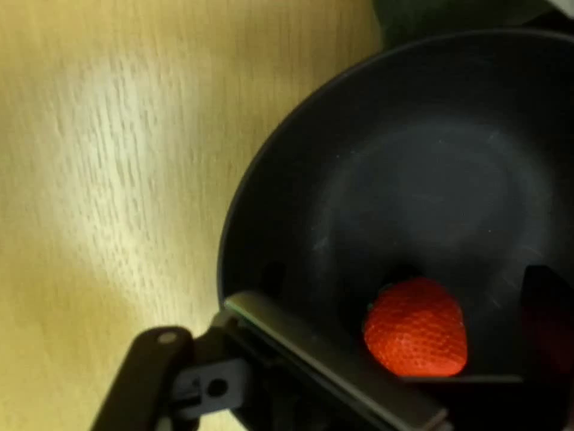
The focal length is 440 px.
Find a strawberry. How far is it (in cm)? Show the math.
Position in the image: (415, 337)
Endpoints: (363, 330), (463, 325)
Apparent size = sqrt((463 - 363)^2 + (330 - 325)^2) = 100 px
True size: about 4.3 cm
Distance = focal length * true size / apparent size = 440 * 4.3 / 100 = 18.9 cm
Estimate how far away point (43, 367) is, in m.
0.242
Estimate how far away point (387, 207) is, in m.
0.203
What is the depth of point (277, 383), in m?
0.094
